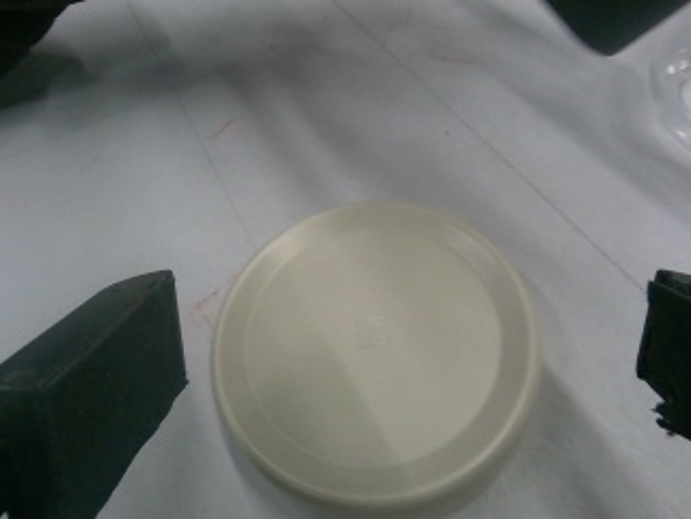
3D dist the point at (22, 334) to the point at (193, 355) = 6 cm.
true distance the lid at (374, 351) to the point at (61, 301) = 11 cm.
